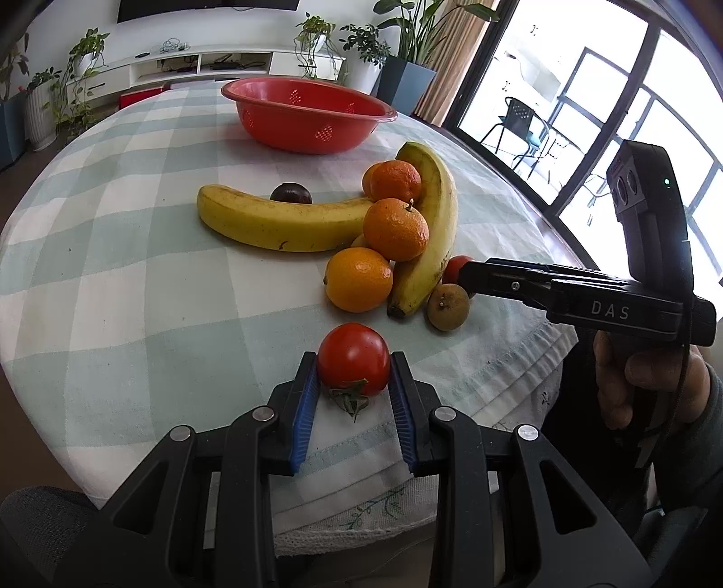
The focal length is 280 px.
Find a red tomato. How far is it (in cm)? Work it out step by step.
Pixel: (354, 361)
Endpoints: (318, 350), (389, 366)
Size in the image = √((389 − 318)² + (366 − 350)²) = 73 px
Actual size ≈ 2.9 cm
Distance = focal length × actual size / size in the image = 280 × 2.9 / 73 = 11.1 cm
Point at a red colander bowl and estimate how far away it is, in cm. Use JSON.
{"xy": [312, 113], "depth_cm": 19.2}
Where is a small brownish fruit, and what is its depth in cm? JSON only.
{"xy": [448, 305], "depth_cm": 16.0}
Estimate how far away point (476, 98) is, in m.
2.122
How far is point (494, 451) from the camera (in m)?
0.062
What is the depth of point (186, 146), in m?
0.222
